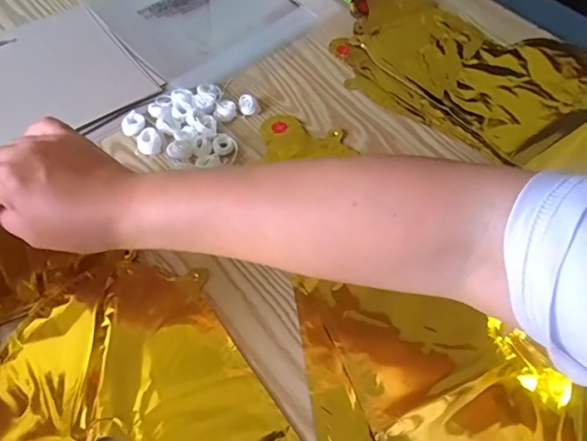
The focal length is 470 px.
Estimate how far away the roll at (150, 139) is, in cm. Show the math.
Edge pixels: (149, 126), (149, 156)
Physical span ~ 2.8 cm
Apparent span = 156 - 126 = 30 px
Depth = focal length * physical span / apparent span = 470 * 2.8 / 30 = 43.9 cm
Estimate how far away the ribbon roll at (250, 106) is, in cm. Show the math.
Edge pixels: (248, 94), (248, 116)
Physical span ~ 2.2 cm
Apparent span = 116 - 94 = 22 px
Depth = focal length * physical span / apparent span = 470 * 2.2 / 22 = 47.0 cm
